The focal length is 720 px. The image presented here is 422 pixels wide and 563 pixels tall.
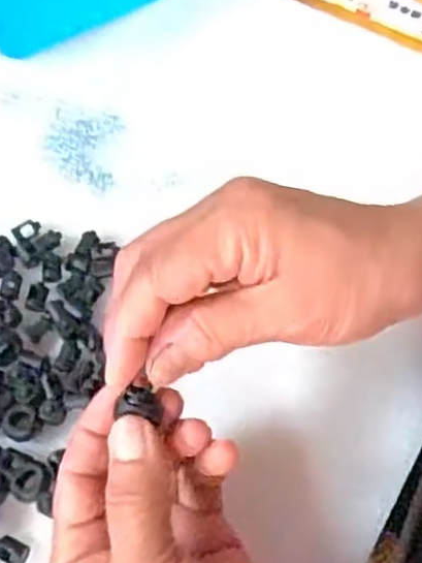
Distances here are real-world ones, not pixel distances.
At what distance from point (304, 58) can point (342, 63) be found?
2.4 cm

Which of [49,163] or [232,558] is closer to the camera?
[232,558]

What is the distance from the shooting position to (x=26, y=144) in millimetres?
418

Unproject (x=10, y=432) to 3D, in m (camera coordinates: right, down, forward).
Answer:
(-0.091, 0.068, 0.341)

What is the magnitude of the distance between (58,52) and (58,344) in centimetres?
19.1

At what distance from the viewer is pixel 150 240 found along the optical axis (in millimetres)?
268

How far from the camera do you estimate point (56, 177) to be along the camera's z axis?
40.5 centimetres

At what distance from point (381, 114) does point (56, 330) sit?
0.235 metres

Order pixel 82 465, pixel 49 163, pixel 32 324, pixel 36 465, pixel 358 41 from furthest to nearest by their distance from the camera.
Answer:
pixel 358 41, pixel 49 163, pixel 32 324, pixel 36 465, pixel 82 465

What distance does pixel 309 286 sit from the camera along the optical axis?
25.2 centimetres

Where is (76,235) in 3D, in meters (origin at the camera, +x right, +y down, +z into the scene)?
(-0.071, -0.025, 0.389)

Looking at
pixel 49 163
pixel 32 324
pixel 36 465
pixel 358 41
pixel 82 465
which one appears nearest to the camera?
pixel 82 465

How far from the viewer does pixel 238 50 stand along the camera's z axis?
445mm

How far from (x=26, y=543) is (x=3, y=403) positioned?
0.064 meters

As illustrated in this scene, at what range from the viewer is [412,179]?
0.438 metres

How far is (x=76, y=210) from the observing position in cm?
39.6

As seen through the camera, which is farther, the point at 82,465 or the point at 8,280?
the point at 8,280

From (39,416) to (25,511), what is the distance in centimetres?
4.1

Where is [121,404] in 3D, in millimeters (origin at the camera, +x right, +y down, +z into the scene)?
(-32, 45, 269)

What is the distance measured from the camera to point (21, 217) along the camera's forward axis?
1.295ft

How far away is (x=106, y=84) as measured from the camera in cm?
43.0

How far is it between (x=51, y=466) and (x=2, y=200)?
151mm

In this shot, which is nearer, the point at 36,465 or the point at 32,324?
the point at 36,465
